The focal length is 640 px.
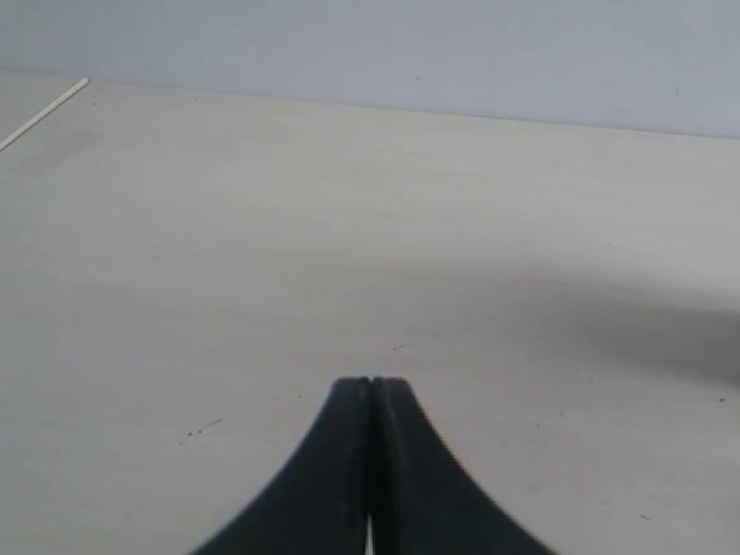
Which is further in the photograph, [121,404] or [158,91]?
[158,91]

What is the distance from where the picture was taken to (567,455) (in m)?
0.33

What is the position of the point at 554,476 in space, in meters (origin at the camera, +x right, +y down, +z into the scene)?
(0.089, 0.096, 0.316)

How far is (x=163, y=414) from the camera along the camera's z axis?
0.34 m

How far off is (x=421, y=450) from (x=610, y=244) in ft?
1.41

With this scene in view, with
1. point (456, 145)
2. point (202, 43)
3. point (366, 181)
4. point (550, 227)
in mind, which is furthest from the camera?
point (202, 43)

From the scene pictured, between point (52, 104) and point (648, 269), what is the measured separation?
56.7 cm

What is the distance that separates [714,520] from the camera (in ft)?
0.99

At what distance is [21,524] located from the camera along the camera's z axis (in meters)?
0.29

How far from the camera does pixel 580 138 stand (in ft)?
2.06

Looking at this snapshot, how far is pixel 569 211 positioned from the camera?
0.52m

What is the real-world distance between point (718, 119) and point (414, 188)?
33.1 cm

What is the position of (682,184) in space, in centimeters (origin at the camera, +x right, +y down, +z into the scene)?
(27.2, -8.1, 56.1)

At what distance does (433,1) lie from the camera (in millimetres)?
594

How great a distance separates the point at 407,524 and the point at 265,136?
563mm

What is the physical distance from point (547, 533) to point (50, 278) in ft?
1.10

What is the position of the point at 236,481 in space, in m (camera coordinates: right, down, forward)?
(-0.063, 0.096, 0.306)

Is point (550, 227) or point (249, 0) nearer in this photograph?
point (550, 227)

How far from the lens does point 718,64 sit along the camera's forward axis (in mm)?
601

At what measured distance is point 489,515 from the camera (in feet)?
0.25

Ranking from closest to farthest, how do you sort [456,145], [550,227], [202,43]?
[550,227] < [456,145] < [202,43]

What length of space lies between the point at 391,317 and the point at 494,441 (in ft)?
0.35

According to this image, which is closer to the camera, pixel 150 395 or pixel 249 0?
pixel 150 395
